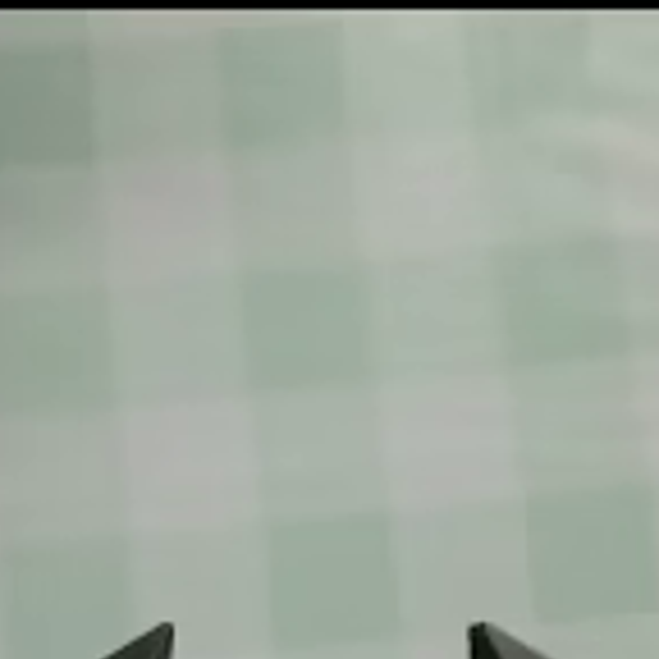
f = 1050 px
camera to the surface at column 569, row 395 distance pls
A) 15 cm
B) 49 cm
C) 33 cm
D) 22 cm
C
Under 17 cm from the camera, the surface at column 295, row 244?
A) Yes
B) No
B
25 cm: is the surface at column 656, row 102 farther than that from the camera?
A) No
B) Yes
B
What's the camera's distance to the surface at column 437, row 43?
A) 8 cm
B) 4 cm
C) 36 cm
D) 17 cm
C
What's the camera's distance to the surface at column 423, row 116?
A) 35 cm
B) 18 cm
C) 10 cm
A
